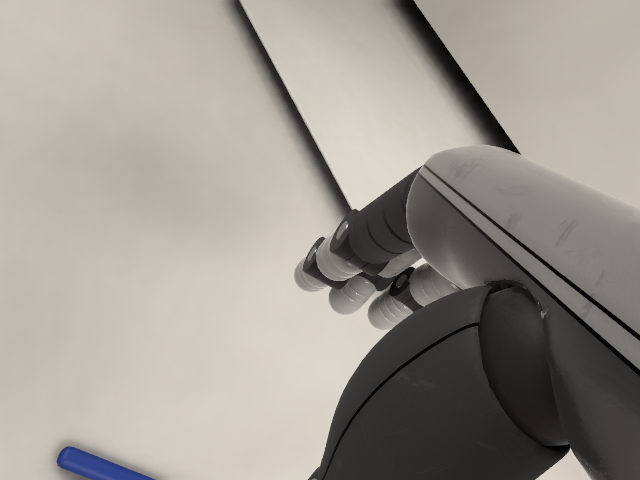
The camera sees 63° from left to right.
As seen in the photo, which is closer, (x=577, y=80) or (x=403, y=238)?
(x=403, y=238)

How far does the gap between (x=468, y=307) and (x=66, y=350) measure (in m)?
0.32

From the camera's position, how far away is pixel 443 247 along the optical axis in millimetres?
140

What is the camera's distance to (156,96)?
1.724 ft

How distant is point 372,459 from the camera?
109mm

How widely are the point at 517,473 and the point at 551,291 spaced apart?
1.41 inches

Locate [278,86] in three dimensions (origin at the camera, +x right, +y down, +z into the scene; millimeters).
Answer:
(-52, -192, 651)

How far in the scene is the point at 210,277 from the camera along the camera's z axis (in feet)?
1.45

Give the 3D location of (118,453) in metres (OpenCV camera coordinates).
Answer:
(-0.129, 0.136, 0.333)

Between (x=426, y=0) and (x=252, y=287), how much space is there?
24.97 inches

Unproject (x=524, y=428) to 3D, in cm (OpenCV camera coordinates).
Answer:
(3.8, 3.5, 9.7)

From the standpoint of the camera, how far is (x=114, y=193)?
1.432ft

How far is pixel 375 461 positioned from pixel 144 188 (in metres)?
0.40

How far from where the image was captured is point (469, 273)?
125 mm

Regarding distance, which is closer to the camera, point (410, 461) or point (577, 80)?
point (410, 461)

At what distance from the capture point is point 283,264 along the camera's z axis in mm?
496

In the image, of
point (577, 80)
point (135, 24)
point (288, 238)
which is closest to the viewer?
point (288, 238)

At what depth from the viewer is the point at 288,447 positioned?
398 mm

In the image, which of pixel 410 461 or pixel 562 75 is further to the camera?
pixel 562 75

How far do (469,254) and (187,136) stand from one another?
0.44 m

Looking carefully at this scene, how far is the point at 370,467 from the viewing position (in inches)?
4.31

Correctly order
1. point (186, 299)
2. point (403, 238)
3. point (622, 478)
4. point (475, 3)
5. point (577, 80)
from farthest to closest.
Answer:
1. point (475, 3)
2. point (577, 80)
3. point (186, 299)
4. point (403, 238)
5. point (622, 478)

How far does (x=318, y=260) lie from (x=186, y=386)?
0.620ft
